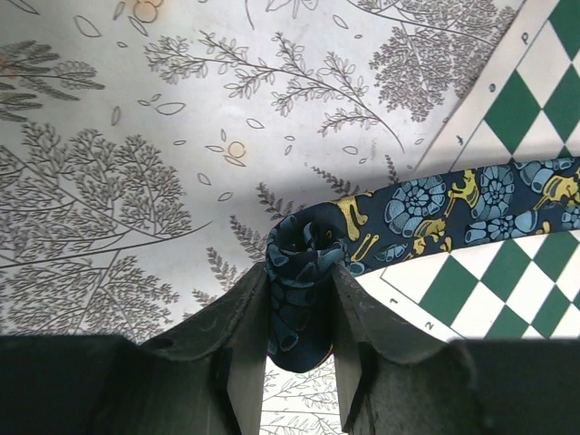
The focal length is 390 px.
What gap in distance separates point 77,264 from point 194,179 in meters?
0.058

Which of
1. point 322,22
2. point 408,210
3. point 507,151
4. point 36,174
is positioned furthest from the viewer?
point 507,151

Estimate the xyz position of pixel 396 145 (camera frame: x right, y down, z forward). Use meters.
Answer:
(0.057, -0.038, 0.206)

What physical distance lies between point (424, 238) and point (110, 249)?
0.154 meters

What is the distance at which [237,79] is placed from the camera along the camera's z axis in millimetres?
168

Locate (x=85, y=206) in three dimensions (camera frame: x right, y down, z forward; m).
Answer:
(-0.080, -0.004, 0.156)

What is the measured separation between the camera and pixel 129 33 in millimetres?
149

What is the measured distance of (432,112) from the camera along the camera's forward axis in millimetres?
211

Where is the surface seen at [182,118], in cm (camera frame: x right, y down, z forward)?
(-4.4, -4.1, 16.3)

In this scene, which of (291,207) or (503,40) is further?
(503,40)

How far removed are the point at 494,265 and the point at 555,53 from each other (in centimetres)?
14.0

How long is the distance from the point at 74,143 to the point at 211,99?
0.181 feet

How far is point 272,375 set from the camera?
20.8 cm

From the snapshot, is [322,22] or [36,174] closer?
[36,174]

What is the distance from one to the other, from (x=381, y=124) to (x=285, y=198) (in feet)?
0.209

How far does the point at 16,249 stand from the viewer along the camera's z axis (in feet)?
0.493

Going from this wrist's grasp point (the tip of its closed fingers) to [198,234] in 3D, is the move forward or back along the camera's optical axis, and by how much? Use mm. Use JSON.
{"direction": "forward", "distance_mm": 27}

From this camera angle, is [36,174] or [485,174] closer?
[36,174]

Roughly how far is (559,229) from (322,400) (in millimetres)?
194

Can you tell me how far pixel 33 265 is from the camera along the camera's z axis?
0.154 m

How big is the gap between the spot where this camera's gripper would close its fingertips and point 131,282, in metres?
0.075

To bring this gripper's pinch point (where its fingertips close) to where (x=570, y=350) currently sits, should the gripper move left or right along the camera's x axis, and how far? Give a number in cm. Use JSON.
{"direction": "right", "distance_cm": 2.0}

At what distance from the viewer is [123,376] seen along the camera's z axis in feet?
0.120

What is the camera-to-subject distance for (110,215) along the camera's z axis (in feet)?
0.525

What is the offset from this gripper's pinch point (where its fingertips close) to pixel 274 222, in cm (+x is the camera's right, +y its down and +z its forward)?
(-1.1, -1.8, 4.0)

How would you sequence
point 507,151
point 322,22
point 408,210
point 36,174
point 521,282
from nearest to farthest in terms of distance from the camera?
point 36,174 → point 322,22 → point 408,210 → point 507,151 → point 521,282

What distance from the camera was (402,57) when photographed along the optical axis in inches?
7.72
